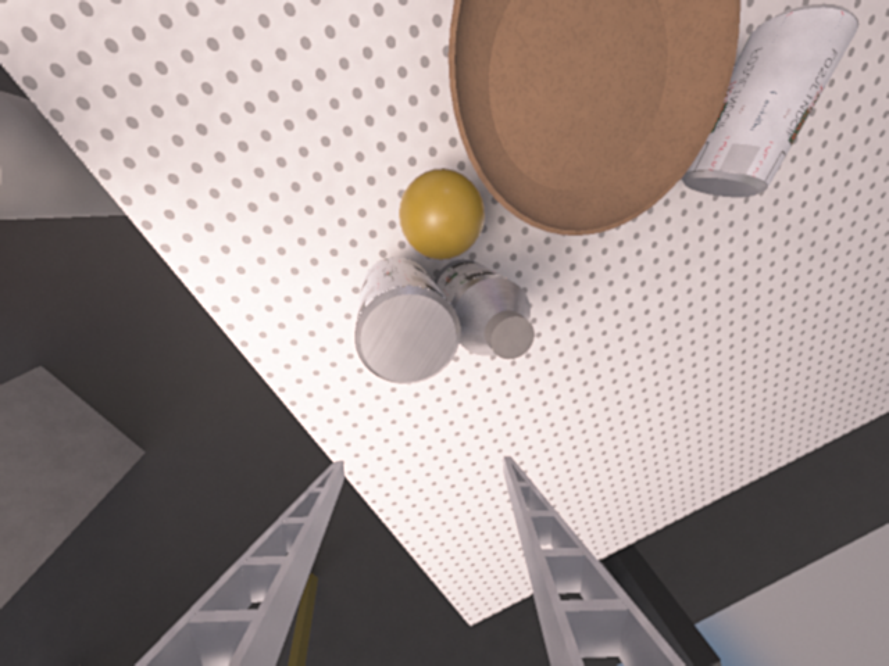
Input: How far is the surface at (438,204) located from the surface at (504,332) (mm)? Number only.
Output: 100
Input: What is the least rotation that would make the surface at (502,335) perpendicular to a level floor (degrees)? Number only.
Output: 89
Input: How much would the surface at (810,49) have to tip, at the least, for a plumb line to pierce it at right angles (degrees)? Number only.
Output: 29
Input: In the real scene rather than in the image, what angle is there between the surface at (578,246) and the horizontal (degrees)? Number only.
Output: 0
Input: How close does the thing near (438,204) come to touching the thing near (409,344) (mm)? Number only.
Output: 11
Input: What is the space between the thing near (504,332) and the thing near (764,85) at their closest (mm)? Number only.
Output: 202
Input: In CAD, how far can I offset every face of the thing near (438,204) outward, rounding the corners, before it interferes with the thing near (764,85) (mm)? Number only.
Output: 204
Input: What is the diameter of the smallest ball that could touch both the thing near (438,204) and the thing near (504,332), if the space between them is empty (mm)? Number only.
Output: 11
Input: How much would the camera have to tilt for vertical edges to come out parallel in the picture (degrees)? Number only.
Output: 65
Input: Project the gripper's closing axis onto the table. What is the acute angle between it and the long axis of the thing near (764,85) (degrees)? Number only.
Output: 72
